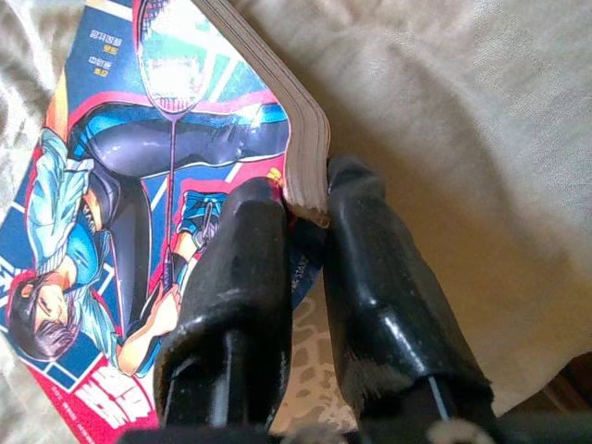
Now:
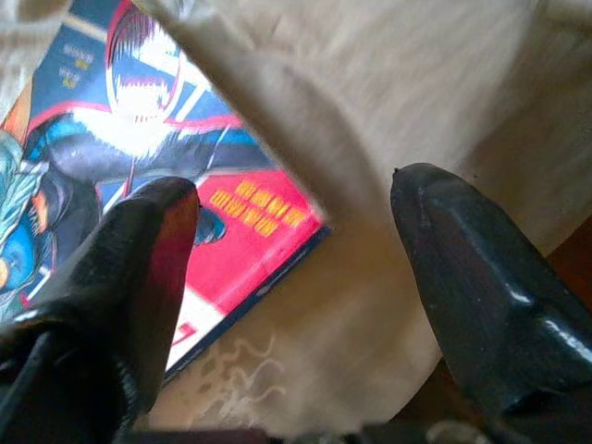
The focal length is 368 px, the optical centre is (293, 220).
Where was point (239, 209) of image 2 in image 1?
moved
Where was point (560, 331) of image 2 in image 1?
on the gripper
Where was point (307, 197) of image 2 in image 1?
moved
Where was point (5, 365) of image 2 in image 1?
on the gripper
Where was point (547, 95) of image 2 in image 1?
out of view
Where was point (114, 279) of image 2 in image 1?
on the gripper
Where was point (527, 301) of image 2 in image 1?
on the gripper
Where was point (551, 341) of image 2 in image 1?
on the gripper
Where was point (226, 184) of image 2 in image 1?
moved
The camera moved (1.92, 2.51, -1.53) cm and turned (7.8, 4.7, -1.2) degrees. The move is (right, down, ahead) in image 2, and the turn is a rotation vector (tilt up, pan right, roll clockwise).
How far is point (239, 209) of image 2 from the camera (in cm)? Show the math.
Same point in image 1: it moved, so can't triangulate
Estimated depth: about 13.3 cm
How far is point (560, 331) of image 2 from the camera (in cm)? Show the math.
Same point in image 1: it moves with the camera, so can't triangulate
Estimated depth: about 5.1 cm
